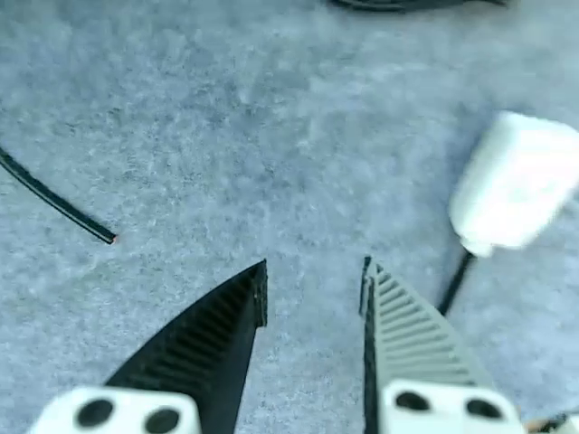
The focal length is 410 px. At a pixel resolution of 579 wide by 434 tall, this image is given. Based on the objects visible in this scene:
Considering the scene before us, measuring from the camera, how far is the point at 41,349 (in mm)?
229

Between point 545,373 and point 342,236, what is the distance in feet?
0.437

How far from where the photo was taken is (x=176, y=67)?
14.9 centimetres

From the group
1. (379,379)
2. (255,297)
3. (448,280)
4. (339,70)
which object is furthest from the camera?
(448,280)

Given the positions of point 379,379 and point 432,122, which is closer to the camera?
point 379,379

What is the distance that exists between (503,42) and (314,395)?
193 millimetres

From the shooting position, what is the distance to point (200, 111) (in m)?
0.156

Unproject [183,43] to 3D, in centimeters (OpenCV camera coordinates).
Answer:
(-3.8, -6.1, 14.4)

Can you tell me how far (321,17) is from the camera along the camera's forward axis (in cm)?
13.7

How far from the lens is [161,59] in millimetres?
148

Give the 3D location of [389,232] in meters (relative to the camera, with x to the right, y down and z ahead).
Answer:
(0.043, 0.007, 0.176)

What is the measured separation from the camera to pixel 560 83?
0.141 m

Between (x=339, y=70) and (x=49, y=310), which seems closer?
(x=339, y=70)

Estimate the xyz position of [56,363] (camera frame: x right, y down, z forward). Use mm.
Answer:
(-133, 84, 234)

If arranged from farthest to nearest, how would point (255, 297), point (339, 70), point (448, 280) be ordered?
point (448, 280), point (339, 70), point (255, 297)

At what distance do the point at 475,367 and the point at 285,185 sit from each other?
4.12 inches

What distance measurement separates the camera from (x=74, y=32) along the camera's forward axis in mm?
146

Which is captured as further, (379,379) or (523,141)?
(523,141)

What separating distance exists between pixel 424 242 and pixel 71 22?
160 millimetres

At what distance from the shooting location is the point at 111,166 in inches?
6.74

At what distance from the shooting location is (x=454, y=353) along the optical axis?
8.6 cm

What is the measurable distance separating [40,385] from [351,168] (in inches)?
8.94

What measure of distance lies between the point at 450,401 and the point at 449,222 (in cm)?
11.2
